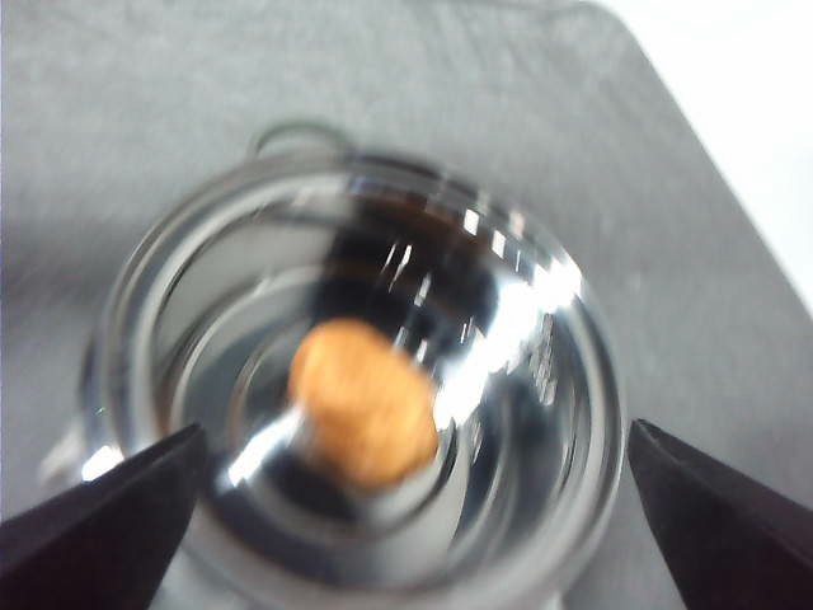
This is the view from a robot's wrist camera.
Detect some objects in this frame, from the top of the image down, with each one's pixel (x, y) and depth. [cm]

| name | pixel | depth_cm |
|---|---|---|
| shiny metal bowl | [205, 322] | 31.7 |
| orange round object | [369, 406] | 28.1 |

